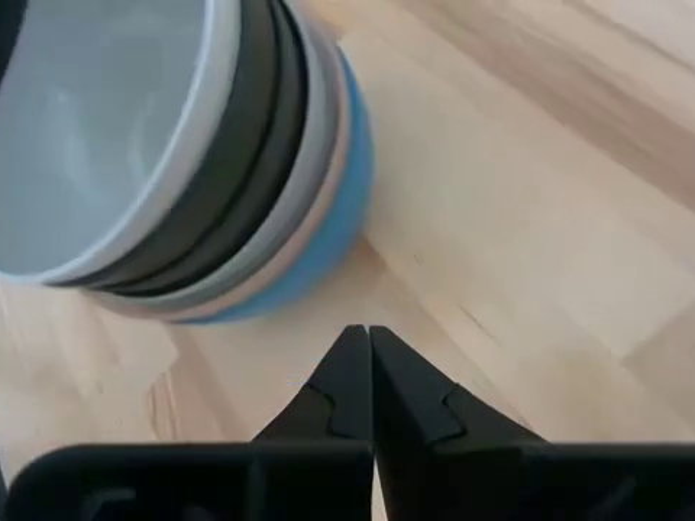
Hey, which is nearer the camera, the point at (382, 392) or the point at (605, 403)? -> The point at (382, 392)
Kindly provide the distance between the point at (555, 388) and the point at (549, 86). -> 0.148 meters
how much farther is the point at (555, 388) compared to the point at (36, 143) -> 0.030 meters
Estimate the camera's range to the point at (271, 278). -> 0.196 meters
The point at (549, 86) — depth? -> 0.241 meters
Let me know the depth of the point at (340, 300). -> 0.263 meters
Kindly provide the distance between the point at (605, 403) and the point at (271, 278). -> 0.150 meters
